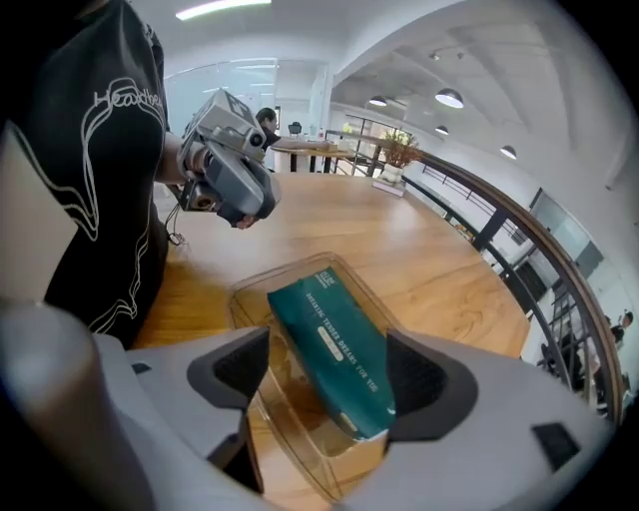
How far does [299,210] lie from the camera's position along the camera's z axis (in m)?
0.46

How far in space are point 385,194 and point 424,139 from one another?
7180 millimetres

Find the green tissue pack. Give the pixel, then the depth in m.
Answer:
[334, 349], 0.132 m

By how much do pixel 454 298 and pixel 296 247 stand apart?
0.41 meters

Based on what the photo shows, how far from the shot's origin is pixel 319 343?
0.14 meters

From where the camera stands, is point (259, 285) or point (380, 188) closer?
point (259, 285)

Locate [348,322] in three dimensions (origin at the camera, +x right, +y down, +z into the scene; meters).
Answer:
(0.031, 0.073, 0.152)

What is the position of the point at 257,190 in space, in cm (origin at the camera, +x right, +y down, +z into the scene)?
(-6.0, -6.1, 13.0)

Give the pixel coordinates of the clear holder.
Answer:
(250, 309)

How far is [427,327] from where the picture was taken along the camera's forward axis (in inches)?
9.41

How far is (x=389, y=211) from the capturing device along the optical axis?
546 mm

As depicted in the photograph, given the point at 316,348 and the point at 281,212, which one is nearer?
the point at 316,348

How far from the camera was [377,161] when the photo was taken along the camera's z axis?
1.58 metres

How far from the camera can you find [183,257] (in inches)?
10.76

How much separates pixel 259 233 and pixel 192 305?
0.726 feet

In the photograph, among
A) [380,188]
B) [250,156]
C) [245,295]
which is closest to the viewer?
[250,156]

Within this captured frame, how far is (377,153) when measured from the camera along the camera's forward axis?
152.7 centimetres

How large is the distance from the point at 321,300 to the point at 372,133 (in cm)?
731.1

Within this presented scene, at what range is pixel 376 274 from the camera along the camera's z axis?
30.8 centimetres
